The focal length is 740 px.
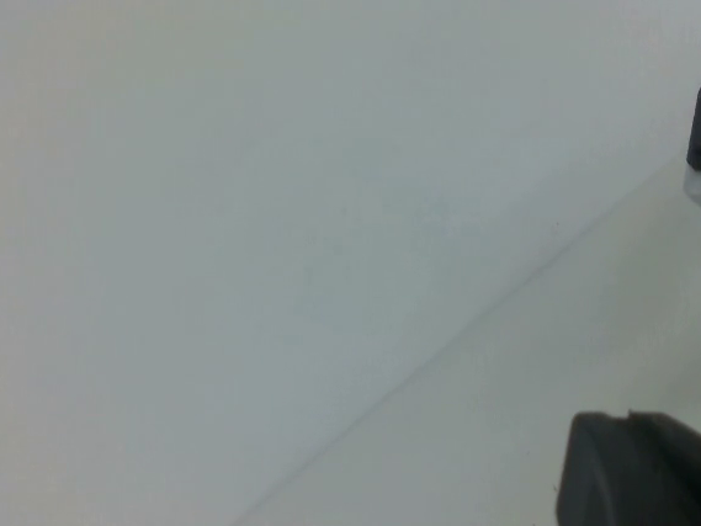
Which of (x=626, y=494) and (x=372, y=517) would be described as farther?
(x=372, y=517)

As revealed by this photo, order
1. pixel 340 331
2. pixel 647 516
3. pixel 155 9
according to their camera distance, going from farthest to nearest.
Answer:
1. pixel 340 331
2. pixel 155 9
3. pixel 647 516

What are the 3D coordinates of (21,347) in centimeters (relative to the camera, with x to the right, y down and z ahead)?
(-20.0, 5.2, 45.2)

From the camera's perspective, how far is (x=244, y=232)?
0.487 metres

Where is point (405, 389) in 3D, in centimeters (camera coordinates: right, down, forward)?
(4.4, 10.2, 59.6)

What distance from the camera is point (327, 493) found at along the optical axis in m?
0.550

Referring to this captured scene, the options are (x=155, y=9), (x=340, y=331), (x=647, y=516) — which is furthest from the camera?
(x=340, y=331)

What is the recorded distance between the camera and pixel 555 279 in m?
0.614

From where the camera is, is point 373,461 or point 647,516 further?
point 373,461

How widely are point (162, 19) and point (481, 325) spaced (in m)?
0.343

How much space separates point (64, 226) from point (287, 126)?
0.482 ft

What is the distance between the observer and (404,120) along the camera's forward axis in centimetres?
50.8

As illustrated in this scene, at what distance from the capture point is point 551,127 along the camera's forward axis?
566 millimetres

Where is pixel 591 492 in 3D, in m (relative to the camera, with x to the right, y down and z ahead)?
(0.032, 0.030, 0.100)

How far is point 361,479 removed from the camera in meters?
0.543

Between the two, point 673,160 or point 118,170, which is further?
point 673,160

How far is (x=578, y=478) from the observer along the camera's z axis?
0.108m

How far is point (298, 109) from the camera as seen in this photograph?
47.0cm

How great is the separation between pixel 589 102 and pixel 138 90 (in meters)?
0.336

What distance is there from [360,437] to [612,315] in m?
0.209

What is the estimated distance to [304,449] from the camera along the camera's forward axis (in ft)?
1.876

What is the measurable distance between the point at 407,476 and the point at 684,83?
38.0 cm
